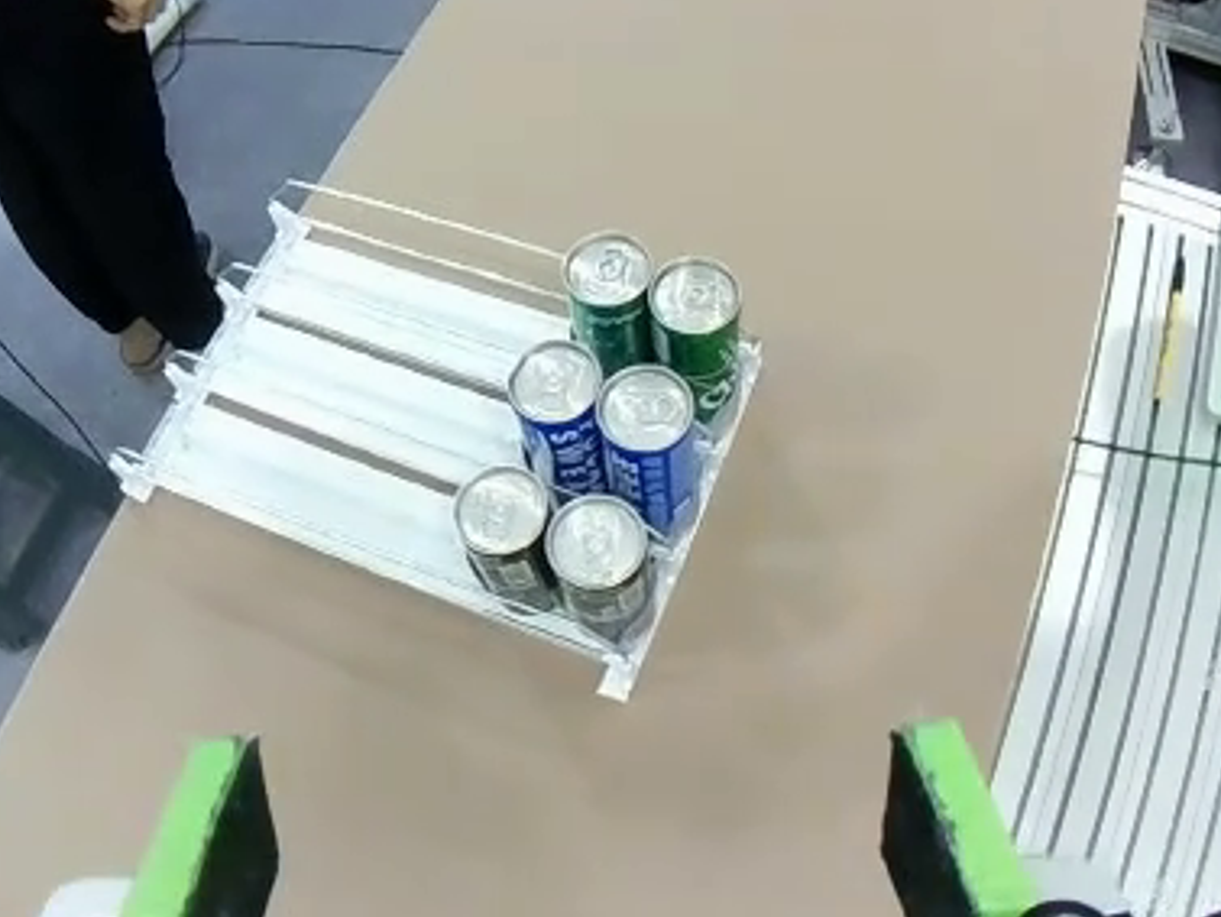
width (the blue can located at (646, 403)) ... 0.049 m
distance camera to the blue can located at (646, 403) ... 0.615 m
